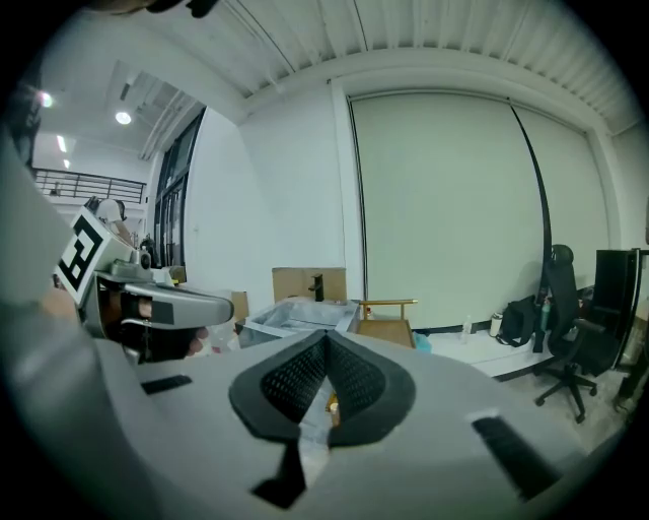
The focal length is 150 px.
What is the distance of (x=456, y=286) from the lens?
2.994 feet

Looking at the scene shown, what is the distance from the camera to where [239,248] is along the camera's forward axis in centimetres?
139.1

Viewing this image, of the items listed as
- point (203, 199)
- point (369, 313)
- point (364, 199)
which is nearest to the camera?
point (369, 313)

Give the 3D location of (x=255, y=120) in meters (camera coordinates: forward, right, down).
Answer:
(1.320, -0.799, -1.566)

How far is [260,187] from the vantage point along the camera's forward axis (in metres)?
1.284

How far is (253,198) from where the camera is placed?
1.315 metres

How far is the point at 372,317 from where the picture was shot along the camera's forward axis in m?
1.019

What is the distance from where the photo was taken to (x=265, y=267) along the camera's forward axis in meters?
1.280

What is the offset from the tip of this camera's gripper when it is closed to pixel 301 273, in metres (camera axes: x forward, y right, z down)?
(1.014, -0.160, 0.085)

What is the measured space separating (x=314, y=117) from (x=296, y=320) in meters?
1.688

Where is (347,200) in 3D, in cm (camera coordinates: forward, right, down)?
(100.1, 16.1, -37.7)

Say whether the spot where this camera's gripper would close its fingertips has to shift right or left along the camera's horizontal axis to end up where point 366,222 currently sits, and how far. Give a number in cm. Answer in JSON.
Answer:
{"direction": "right", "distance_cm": 33.6}

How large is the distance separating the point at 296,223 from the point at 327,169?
0.485 metres

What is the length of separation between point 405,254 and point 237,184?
5.652ft

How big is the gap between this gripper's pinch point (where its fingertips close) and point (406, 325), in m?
0.926

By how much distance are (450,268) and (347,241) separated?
809mm

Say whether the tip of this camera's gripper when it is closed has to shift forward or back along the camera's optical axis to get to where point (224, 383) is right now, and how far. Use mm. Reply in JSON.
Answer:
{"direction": "back", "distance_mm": 64}

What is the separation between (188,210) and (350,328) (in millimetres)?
2721

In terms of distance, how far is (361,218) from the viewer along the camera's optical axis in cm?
110.4

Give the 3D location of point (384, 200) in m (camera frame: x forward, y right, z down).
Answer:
(1.075, 0.466, -0.419)

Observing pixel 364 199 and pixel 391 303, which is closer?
pixel 391 303

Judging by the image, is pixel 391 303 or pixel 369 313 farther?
pixel 369 313

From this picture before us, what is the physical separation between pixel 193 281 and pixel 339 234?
88.02 inches

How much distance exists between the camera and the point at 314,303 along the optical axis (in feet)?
3.118

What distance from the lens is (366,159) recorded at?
1105 millimetres

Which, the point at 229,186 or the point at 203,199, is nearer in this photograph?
the point at 229,186

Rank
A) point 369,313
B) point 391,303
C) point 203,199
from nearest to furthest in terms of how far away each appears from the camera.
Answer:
1. point 391,303
2. point 369,313
3. point 203,199
